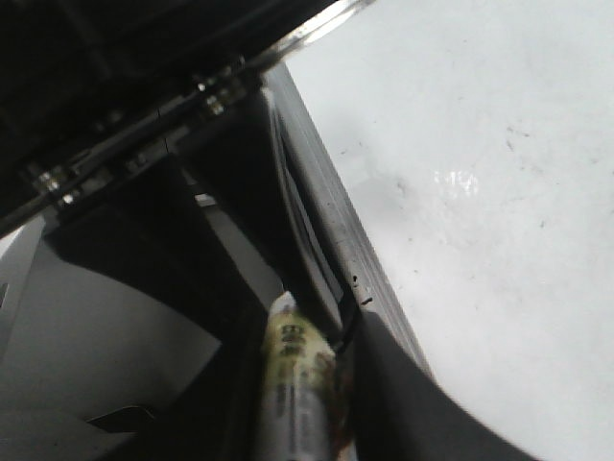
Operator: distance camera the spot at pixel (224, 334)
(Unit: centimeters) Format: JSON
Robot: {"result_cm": 12.5}
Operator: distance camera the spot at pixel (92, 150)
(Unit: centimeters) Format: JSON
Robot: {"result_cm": 10.5}
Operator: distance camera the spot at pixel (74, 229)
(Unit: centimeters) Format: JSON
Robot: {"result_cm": 11.0}
